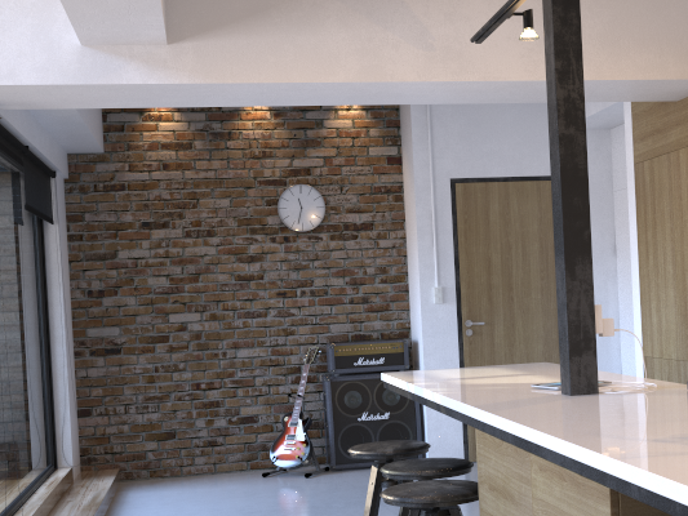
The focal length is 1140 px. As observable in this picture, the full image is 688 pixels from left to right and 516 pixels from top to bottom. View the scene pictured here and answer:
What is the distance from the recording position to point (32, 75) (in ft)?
16.8

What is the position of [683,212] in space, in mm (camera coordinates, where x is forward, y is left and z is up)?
(6086, -1839, 252)

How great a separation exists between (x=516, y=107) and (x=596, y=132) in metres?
0.66

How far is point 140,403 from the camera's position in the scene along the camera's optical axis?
8648mm

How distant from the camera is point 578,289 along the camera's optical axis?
3710 mm

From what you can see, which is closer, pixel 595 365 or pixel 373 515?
pixel 595 365

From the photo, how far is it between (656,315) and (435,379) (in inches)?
89.3

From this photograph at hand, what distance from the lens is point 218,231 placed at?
8769 mm

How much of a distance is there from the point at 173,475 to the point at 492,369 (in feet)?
13.5

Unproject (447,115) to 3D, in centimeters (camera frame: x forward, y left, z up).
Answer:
(855, -77, 106)

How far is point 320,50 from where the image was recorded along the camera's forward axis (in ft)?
17.3

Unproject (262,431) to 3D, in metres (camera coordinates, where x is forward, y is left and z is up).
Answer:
(8.75, 0.61, -1.32)

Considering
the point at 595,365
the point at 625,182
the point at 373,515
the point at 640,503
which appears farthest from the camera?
the point at 625,182

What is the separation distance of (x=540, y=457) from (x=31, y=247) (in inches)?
220

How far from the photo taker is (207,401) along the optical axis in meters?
8.71

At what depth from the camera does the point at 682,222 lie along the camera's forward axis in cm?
611

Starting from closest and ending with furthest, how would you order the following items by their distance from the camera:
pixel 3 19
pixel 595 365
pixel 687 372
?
1. pixel 595 365
2. pixel 3 19
3. pixel 687 372

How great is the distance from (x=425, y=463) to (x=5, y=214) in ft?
11.7

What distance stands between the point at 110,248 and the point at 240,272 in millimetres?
959

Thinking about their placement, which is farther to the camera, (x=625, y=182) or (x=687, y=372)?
(x=625, y=182)

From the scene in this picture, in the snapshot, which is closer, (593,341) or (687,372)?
(593,341)

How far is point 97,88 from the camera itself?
5.25m

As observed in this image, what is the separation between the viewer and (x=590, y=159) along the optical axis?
28.4 feet
